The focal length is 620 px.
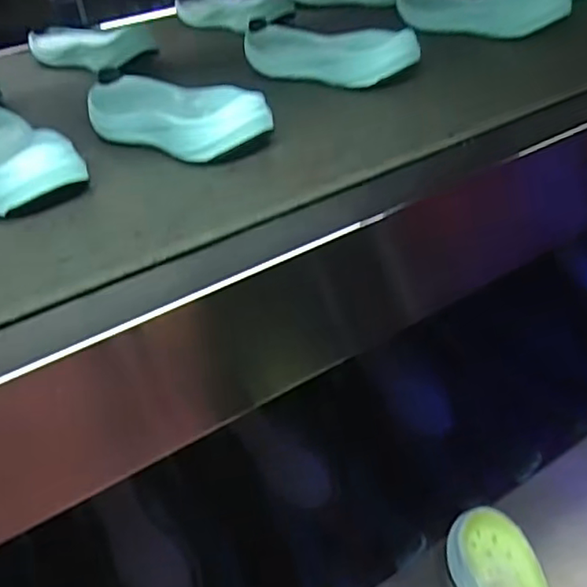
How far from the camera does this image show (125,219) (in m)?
0.417

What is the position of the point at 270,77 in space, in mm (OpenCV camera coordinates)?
(-24, -227, 653)

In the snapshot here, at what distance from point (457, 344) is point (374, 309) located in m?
0.128

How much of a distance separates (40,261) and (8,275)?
0.066ft

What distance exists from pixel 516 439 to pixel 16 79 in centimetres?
78.7

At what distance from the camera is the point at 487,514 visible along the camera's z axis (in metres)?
0.622

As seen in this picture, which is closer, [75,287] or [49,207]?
[75,287]

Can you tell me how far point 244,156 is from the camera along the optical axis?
49.0cm

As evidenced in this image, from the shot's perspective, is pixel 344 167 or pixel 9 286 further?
pixel 344 167

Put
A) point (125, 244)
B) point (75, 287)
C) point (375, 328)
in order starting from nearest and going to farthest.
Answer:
point (75, 287) → point (125, 244) → point (375, 328)

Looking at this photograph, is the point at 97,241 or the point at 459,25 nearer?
the point at 97,241

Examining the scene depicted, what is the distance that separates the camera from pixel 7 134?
546 millimetres

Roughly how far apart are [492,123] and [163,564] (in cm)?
57.2

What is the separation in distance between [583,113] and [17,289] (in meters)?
0.430

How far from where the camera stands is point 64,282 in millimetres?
358

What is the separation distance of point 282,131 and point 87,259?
0.219 metres

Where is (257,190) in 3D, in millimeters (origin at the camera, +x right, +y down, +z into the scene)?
(-25, -72, 431)

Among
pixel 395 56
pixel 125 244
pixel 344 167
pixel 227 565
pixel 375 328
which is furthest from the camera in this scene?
pixel 375 328

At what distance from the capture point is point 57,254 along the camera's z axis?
38.5 centimetres

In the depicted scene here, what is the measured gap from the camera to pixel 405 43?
0.576m

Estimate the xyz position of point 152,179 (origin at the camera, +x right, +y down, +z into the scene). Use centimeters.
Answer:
(-10.7, -8.6, 46.9)

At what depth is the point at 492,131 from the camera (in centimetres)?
47.5

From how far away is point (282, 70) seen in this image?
0.645m
